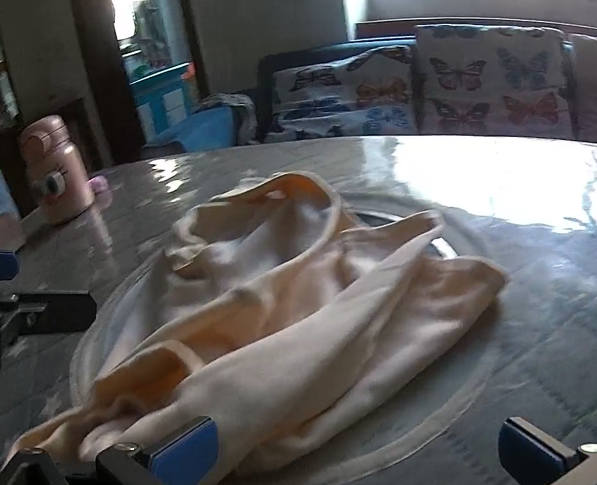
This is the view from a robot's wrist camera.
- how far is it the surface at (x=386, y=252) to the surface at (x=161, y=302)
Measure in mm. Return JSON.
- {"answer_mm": 168}
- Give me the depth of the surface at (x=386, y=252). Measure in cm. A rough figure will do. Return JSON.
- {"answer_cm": 31}
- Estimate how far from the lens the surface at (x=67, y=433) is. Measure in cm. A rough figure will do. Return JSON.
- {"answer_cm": 17}
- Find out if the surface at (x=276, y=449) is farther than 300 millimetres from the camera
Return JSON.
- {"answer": false}
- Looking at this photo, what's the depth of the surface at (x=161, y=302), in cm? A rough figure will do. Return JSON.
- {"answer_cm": 30}
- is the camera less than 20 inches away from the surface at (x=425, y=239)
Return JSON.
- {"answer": true}
